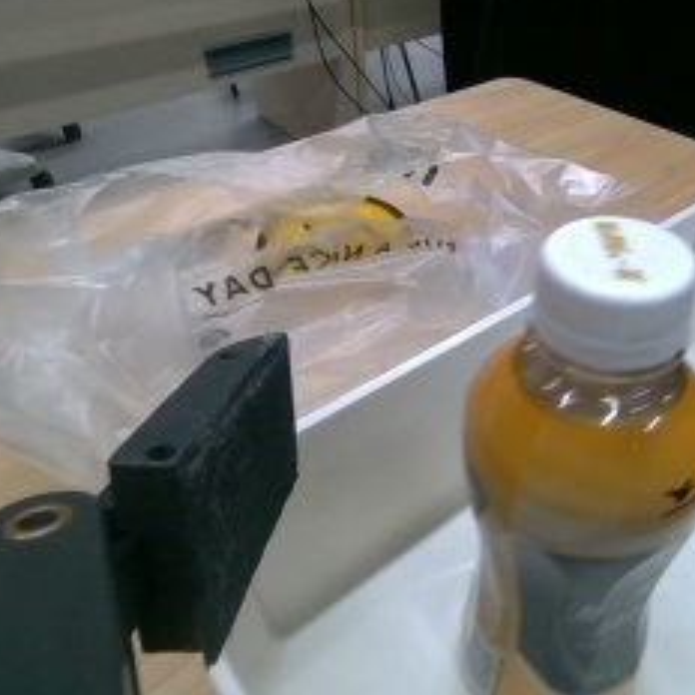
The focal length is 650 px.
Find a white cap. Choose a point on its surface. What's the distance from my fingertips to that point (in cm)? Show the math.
Where the fingertips would meet: at (503, 375), depth ≈ 11.2 cm
White cap: at (618, 277), depth ≈ 11.4 cm
Forward = object depth − fingertip depth = 11.4 − 11.2 = 0.2 cm
Right of the fingertips ≈ 2.0 cm
Down from the fingertips ≈ -1.7 cm
Total distance = √(forward² + right² + down²) = √(0.2² + 2.0² + (-1.7)²) = 2.6 cm
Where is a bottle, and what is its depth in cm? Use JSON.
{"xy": [591, 408], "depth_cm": 12.3}
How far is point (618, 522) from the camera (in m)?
0.125
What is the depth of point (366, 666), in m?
0.223
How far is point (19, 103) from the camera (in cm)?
123.5
